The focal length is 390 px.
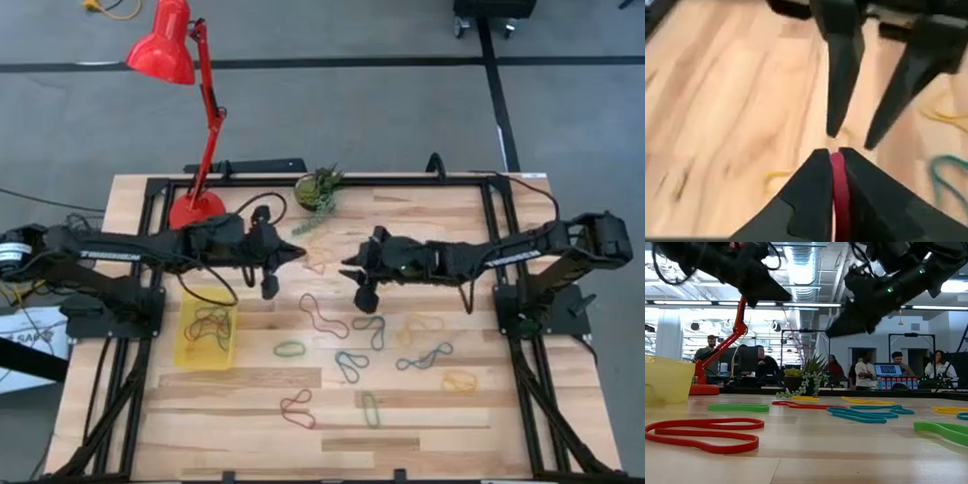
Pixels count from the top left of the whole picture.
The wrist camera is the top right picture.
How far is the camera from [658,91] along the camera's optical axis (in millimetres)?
450

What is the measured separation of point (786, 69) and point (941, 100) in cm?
18.5

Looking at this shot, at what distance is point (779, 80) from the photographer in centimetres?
46.0

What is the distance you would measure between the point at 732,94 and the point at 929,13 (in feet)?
0.94

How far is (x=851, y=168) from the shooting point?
0.299 feet

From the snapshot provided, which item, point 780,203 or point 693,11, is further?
point 693,11

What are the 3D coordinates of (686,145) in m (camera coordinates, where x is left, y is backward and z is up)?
(0.122, -0.393, -0.024)

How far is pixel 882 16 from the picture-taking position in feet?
0.77

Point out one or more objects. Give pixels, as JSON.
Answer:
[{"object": "red band", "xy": [837, 203]}]

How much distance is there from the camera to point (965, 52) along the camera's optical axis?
208 millimetres

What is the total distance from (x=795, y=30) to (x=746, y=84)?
0.13 metres

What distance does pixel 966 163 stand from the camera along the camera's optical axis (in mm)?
367

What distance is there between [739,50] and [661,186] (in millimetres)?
216

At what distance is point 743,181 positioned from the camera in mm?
360

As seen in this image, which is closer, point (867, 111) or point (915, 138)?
point (915, 138)

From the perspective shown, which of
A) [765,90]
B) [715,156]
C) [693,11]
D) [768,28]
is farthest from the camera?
[693,11]

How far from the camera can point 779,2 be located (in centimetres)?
27.1

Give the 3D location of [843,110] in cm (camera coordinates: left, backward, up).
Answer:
(-2.1, -22.0, 0.6)
